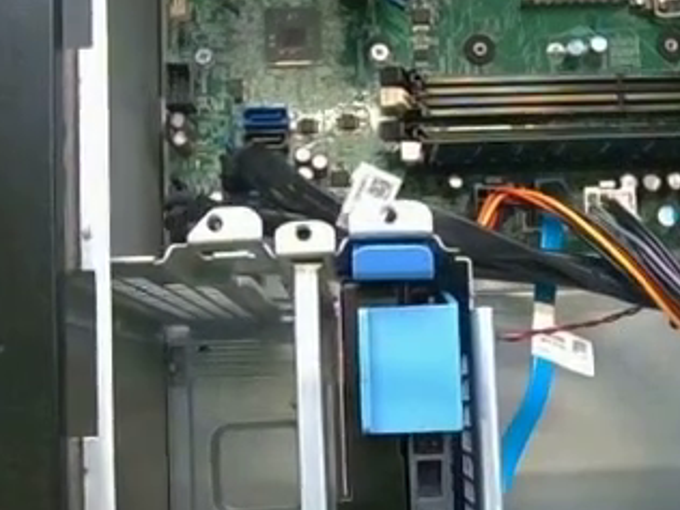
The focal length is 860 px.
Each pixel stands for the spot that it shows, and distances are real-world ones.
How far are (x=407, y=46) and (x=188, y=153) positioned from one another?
9.3 centimetres

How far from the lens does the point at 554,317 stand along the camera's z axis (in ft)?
0.893

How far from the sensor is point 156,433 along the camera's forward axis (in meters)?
0.304

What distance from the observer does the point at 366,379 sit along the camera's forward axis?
0.173m

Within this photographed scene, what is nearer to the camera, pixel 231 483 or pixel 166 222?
pixel 166 222

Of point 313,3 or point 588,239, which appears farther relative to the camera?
point 313,3

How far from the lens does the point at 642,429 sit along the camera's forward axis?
0.326m

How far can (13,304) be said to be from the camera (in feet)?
0.531

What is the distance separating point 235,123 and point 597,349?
16.5cm

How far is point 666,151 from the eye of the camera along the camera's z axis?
30.9 centimetres

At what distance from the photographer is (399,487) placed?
0.575 feet

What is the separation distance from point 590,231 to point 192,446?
0.550ft

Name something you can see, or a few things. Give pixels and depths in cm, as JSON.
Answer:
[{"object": "disk", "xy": [412, 379], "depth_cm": 17.4}]

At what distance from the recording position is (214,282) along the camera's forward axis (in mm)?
223

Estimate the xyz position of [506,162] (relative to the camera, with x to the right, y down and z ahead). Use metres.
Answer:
(0.062, -0.034, 0.316)

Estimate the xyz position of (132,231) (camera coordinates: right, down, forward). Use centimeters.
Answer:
(-6.2, -0.7, 26.3)

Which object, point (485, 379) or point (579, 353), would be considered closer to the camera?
point (485, 379)

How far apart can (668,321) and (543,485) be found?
83 mm
